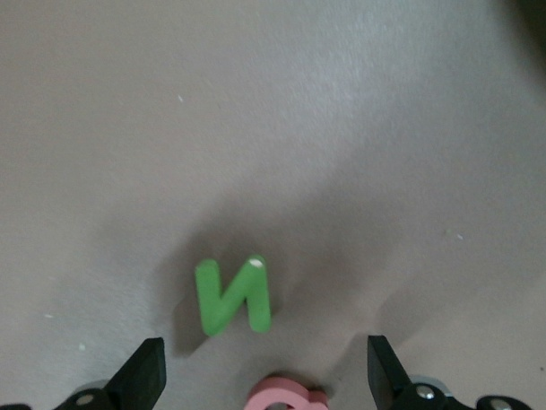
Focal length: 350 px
* **gripper move toward the green letter at (218, 305) (centimeters):** 2 left, 2 up and 1 back
* **offset to the pink letter at (307, 407), gripper frame (centimeters):** 2 right, 2 down and 1 back
